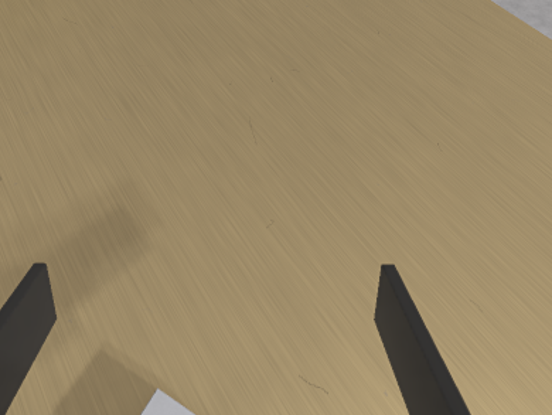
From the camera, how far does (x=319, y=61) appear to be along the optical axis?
38.3 cm

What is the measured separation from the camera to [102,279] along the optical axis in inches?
10.05

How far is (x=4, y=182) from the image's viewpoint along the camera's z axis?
0.905ft

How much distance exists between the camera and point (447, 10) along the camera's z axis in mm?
454

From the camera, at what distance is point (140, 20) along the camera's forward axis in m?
0.378

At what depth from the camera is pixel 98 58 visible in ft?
1.133

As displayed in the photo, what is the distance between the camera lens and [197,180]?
11.80 inches

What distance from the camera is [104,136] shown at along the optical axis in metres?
0.306

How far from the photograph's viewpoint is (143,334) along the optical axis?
24.4 cm
